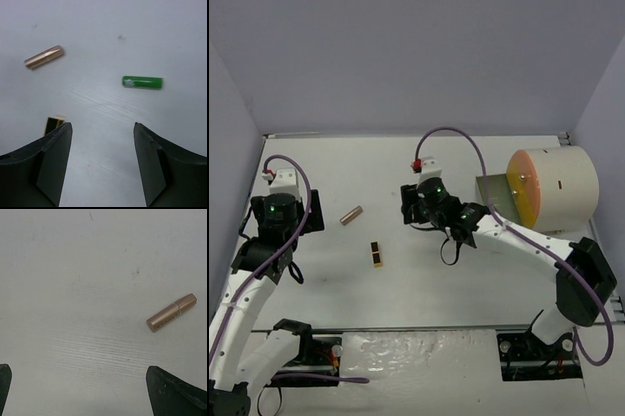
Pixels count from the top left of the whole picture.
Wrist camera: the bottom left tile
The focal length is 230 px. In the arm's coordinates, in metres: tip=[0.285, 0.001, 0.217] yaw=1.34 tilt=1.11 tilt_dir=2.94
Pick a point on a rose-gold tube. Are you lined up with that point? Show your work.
Rose-gold tube: at (171, 312)
Going straight down, the gripper lands at: (92, 385)
Error right in the picture ~ 0.119 m
Error up in the picture ~ 0.105 m
Picture right, in the arm's axes = (cos(yaw), sin(yaw)) = (cos(1.34), sin(1.34)) = (0.229, 0.973)
Picture up, in the arm's axes = (-sin(yaw), cos(yaw)) = (-0.973, 0.229)
Move = error right * picture right + error up * picture up = 0.119 * (0.229, 0.973) + 0.105 * (-0.973, 0.229) = (-0.075, 0.140) m
Goal = tip + move = (0.285, 0.001) + (-0.075, 0.140) = (0.210, 0.141) m
Distance to move = sqrt((-0.075)**2 + 0.140**2) = 0.159 m
Lined up (within 0.02 m)? 0.159 >= 0.02, so no
